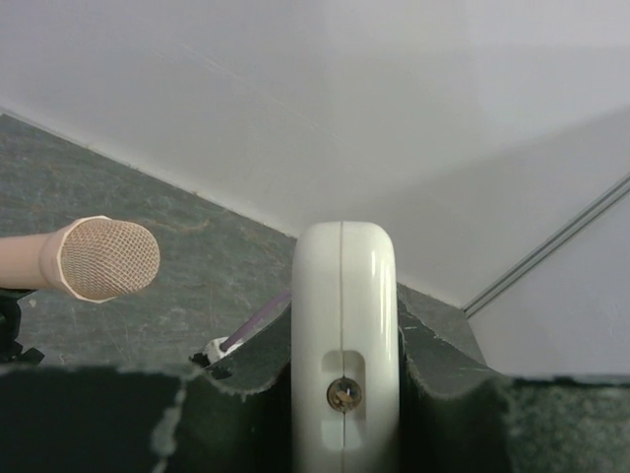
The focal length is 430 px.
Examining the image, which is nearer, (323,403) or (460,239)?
(323,403)

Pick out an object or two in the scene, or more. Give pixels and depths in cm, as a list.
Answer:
- small white plastic remote control (343, 286): 6.6 cm

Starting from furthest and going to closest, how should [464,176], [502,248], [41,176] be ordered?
1. [502,248]
2. [464,176]
3. [41,176]

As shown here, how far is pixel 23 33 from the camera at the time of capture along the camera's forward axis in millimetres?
667

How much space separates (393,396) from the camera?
6.4 cm

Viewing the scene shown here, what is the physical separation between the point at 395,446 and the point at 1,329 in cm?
34.9

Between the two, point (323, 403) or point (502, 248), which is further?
point (502, 248)

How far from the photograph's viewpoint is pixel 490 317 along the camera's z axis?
1.143 meters

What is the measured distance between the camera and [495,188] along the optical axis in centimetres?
93.5

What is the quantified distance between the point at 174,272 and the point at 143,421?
675 mm

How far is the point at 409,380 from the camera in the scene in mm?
76

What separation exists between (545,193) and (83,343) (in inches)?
37.59

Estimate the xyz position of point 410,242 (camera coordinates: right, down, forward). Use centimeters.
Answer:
(23.7, 1.6, 102.5)

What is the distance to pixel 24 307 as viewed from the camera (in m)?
0.520

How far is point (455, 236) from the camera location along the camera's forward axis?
3.365 ft

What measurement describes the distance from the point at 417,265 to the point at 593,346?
438mm

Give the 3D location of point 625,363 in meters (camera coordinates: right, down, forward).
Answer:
(0.647, 0.264, 0.818)

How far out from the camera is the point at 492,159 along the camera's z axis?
882mm
